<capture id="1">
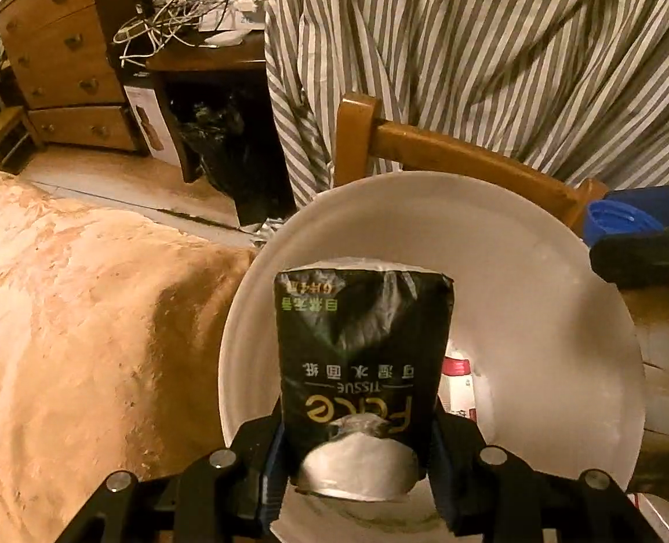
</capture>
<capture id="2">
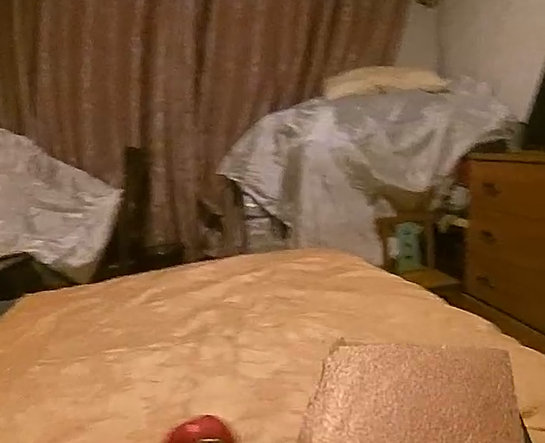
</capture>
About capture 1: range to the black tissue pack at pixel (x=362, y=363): 0.082 m
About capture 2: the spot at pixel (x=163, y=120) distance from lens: 2.477 m
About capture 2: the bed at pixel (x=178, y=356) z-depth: 0.771 m
